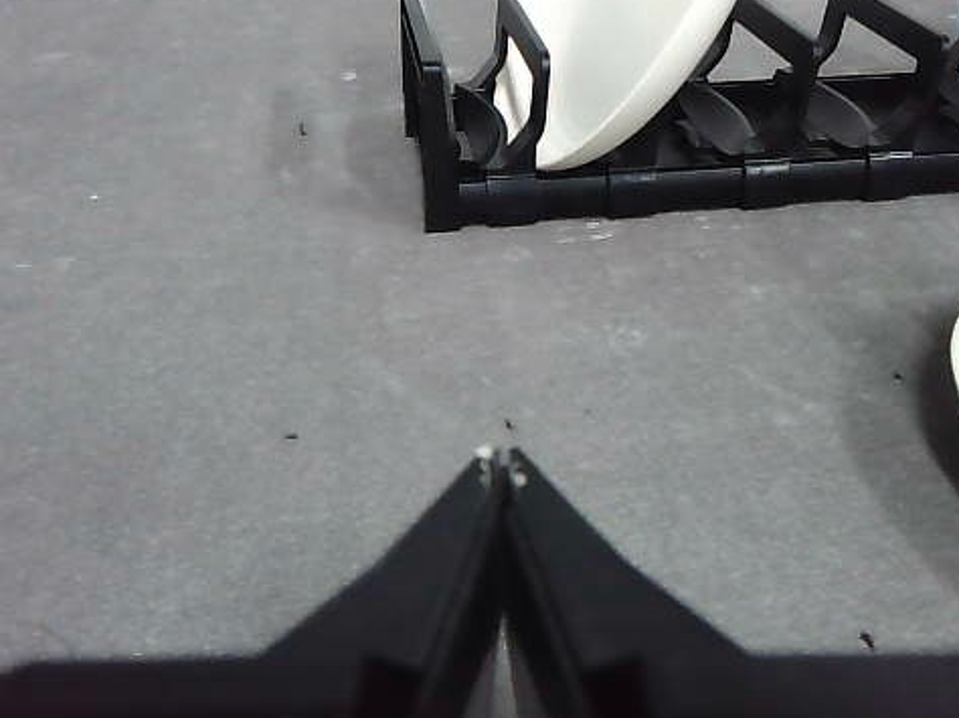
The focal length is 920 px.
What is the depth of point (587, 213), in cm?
42.9
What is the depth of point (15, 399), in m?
0.315
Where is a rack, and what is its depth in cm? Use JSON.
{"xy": [941, 122], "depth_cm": 49.6}
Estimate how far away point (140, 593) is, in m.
0.253
